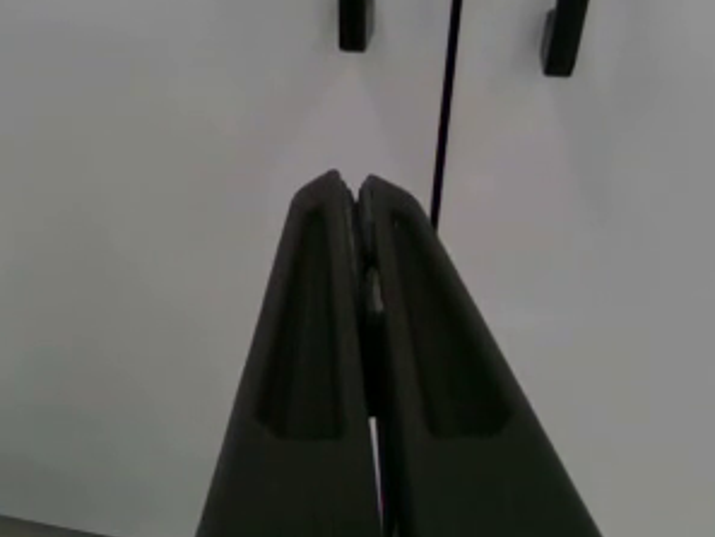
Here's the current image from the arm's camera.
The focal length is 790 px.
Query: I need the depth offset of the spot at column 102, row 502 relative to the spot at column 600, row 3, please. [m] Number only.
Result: 0.321
